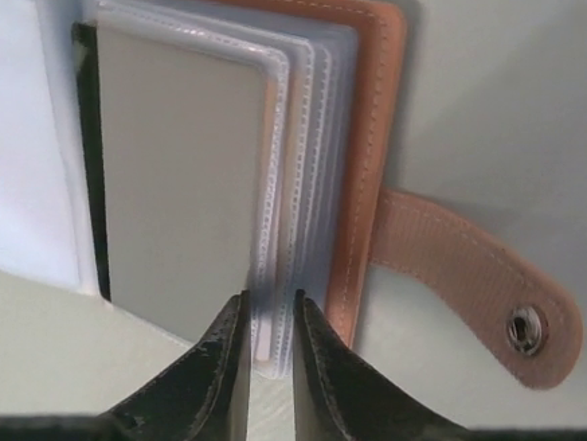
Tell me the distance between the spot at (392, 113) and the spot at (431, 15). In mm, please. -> 22 mm
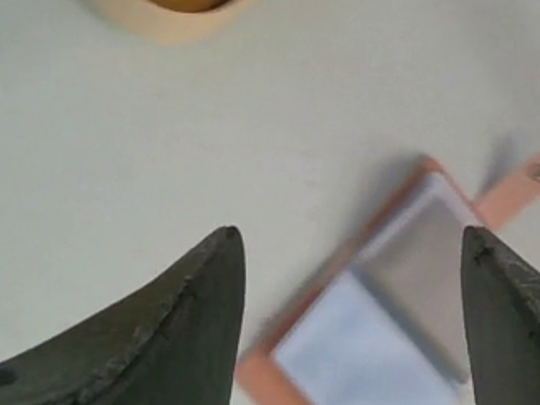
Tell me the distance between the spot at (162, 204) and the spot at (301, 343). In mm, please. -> 89 mm
